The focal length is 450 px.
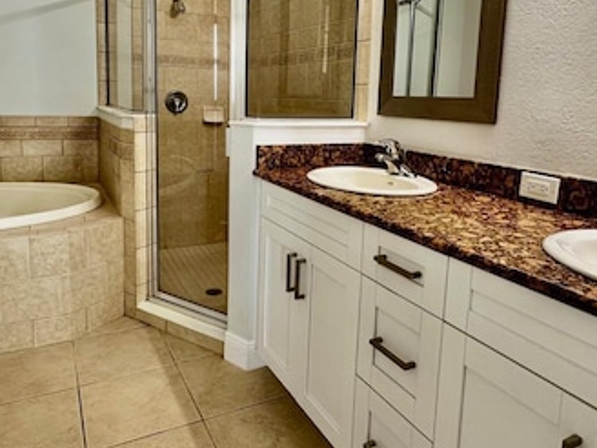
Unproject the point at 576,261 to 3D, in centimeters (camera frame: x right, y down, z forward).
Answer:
(47, 5, 81)

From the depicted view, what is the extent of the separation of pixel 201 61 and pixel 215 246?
1.07 meters

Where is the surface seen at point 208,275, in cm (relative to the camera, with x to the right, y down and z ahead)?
(-50, 26, 252)

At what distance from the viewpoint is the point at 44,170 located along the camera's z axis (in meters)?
2.84

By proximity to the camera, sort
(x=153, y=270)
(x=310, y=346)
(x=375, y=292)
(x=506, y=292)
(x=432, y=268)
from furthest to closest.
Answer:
1. (x=153, y=270)
2. (x=310, y=346)
3. (x=375, y=292)
4. (x=432, y=268)
5. (x=506, y=292)

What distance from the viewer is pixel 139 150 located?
7.08ft

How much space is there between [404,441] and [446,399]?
0.71ft

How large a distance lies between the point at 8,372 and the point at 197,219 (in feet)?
3.67

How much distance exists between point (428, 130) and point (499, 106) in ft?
1.00

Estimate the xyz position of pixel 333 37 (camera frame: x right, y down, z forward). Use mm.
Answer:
(164, -885, 2015)

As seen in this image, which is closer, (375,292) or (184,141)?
(375,292)

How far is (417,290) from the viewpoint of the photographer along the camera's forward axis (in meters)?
1.04

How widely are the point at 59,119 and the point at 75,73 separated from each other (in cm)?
31

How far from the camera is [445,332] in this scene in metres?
0.99

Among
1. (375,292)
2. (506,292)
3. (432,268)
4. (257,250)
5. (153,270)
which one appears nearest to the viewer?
(506,292)

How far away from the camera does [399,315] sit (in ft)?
3.65

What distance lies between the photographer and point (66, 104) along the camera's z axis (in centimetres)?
279

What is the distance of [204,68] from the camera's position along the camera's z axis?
2507 mm

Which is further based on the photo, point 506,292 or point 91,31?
point 91,31

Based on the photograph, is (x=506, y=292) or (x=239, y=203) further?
(x=239, y=203)

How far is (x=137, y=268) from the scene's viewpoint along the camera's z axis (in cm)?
231

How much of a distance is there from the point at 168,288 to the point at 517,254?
190 centimetres

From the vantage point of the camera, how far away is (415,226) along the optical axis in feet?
3.41
